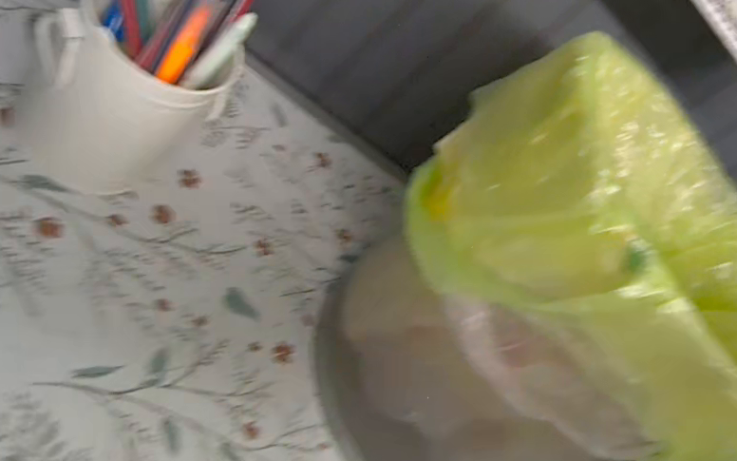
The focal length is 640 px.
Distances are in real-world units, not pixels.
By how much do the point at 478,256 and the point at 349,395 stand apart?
0.577 ft

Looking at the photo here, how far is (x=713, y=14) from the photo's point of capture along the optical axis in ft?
1.37

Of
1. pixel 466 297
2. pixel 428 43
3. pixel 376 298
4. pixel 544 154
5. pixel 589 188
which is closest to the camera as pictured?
pixel 589 188

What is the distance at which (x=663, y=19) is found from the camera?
566 millimetres

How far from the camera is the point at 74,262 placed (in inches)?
16.93

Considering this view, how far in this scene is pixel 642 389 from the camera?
1.009 feet

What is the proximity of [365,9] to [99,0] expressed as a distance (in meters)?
0.26

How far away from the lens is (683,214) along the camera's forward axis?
48.8cm

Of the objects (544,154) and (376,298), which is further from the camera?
(376,298)

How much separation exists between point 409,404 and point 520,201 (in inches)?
6.96

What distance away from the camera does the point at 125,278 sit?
447mm

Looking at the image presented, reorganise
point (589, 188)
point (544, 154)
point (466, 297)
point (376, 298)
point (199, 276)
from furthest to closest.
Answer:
point (199, 276)
point (376, 298)
point (466, 297)
point (544, 154)
point (589, 188)

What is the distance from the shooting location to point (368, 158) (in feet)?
2.20

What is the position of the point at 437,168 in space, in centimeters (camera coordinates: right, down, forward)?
(4.8, -3.9, 41.4)

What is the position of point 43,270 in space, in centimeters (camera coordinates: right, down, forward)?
(-18.5, 1.9, 41.6)

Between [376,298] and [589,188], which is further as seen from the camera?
[376,298]

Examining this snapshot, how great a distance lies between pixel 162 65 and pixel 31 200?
0.11 meters

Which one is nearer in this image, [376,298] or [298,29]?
[376,298]

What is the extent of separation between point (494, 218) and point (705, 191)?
25.8cm

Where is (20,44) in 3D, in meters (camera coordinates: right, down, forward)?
(-0.232, -0.122, 0.473)

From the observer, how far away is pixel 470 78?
0.64 m

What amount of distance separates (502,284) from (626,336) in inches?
2.56

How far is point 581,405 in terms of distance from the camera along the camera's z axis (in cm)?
34.0
